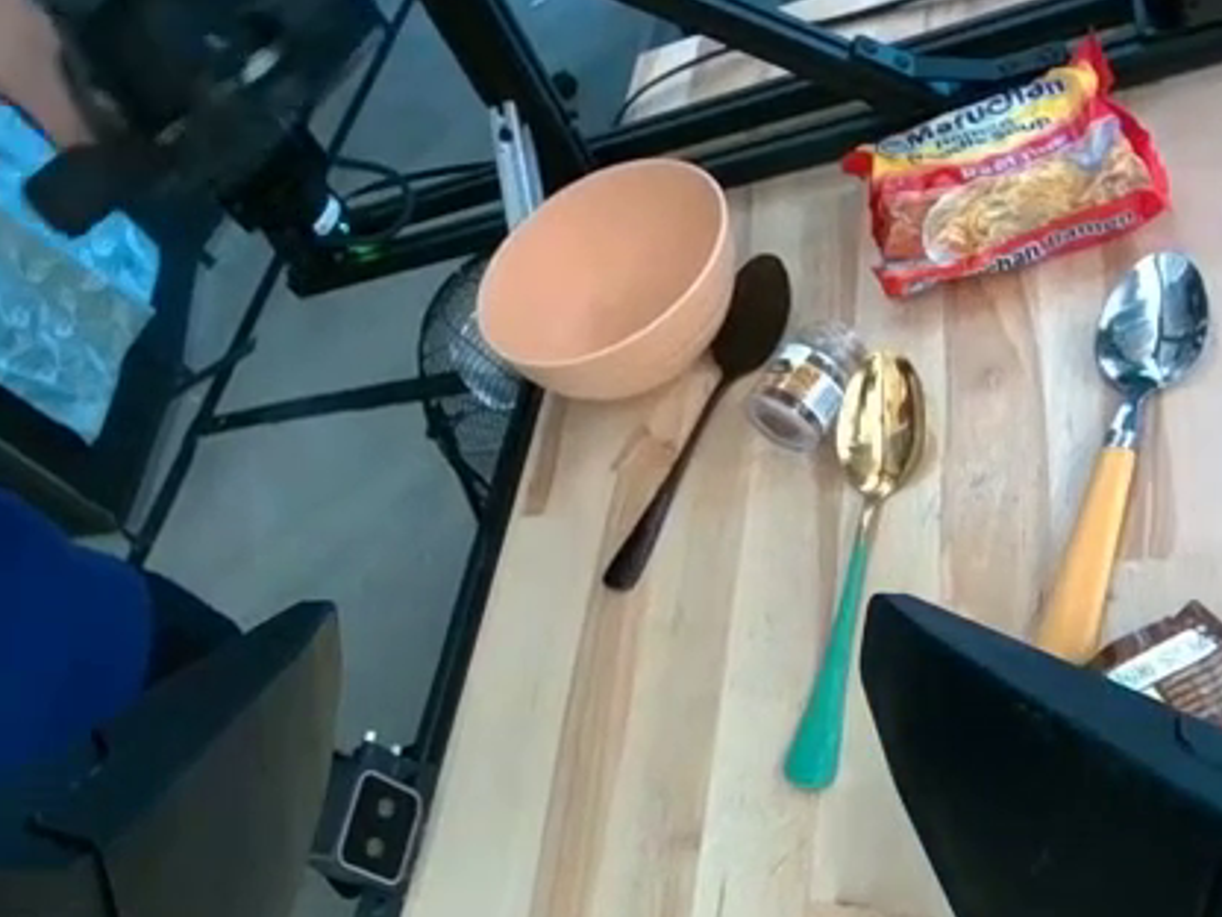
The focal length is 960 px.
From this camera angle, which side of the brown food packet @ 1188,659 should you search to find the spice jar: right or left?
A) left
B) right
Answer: A)
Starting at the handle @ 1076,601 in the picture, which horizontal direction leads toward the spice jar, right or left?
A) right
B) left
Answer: B)
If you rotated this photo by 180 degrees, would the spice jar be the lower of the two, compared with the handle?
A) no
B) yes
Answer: B)
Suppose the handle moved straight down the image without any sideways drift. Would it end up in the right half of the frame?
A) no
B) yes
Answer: B)
